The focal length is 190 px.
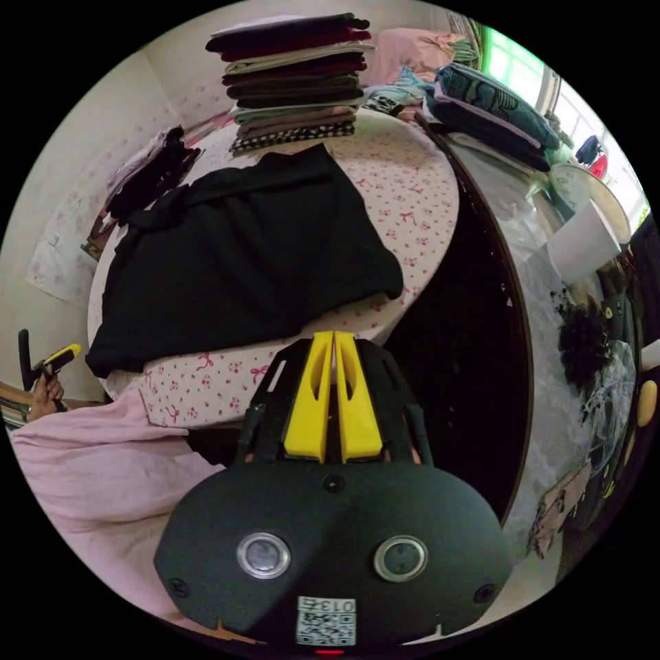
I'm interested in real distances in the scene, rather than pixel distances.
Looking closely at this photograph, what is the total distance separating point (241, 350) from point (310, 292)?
0.14 metres

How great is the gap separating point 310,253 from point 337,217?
99 mm

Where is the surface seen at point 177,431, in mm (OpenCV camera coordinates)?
(-294, 184, 271)

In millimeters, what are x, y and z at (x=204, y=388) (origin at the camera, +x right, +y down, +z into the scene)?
(-219, 93, 284)

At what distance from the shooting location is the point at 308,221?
0.34 metres

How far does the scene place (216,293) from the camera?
12.45 inches

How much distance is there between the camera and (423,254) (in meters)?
0.30

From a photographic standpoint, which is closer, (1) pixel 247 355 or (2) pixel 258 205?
(1) pixel 247 355

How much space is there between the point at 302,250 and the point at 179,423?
1.298 ft

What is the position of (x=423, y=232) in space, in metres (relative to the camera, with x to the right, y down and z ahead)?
(0.178, -0.197, 0.314)

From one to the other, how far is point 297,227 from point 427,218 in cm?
26.3

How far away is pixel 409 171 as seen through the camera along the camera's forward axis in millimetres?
365

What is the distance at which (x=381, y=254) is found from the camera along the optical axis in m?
0.30

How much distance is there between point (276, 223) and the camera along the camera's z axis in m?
0.34

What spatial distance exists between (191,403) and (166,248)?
0.41m

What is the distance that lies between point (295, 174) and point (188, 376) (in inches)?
20.31

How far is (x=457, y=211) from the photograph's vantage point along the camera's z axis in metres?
0.32

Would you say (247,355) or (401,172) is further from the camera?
(401,172)

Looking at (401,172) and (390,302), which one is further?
(401,172)

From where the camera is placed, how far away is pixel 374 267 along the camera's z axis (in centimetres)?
29.2

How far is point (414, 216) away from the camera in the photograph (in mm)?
326
